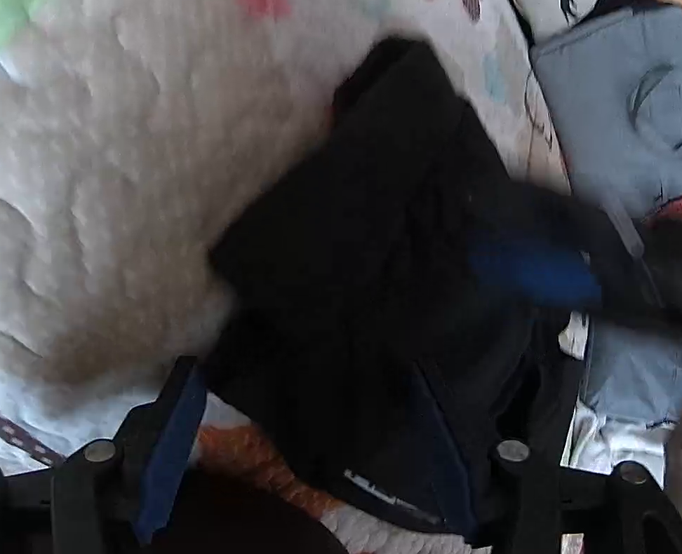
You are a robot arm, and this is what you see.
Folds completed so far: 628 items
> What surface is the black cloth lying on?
It's on a pale quilted bed cover with coloured patches.
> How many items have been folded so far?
628 items have been folded so far.
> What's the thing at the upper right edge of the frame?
It's a flat grey fabric item with a round loop on it, maybe a soft storage bin or bag.
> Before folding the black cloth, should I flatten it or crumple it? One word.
Flatten
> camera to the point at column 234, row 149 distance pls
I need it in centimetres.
about 11.8 centimeters
